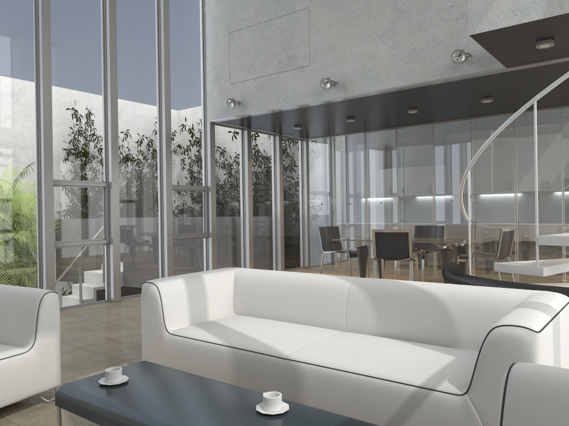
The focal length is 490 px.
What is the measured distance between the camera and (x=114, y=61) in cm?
668

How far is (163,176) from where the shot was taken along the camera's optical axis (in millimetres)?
7383

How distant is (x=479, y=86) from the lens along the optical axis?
20.0 feet

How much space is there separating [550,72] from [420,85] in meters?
1.40

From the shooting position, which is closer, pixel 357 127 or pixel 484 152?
pixel 484 152

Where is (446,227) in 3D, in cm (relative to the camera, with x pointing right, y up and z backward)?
(279, -25, -849)

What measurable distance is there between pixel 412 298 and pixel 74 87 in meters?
5.26

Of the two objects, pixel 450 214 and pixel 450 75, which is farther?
pixel 450 214

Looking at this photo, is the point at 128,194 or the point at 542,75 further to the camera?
the point at 128,194

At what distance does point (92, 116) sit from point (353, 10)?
3700 millimetres

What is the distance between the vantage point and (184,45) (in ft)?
25.6

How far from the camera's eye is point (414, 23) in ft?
19.4

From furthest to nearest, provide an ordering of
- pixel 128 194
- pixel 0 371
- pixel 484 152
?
pixel 484 152 > pixel 128 194 > pixel 0 371

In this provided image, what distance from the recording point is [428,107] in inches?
288

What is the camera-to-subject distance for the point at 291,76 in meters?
7.05

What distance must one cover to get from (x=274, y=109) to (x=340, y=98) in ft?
3.69

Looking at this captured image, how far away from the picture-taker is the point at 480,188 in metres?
8.11

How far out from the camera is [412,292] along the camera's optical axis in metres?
3.06

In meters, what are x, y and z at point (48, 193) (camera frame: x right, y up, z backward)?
(-2.85, 0.23, -5.94)

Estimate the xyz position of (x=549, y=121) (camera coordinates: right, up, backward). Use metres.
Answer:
(4.03, 1.40, -7.49)

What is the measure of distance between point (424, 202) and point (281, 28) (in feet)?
12.7

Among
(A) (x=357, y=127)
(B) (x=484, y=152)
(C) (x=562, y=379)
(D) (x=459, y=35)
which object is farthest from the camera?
(A) (x=357, y=127)

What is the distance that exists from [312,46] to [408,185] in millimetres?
3312
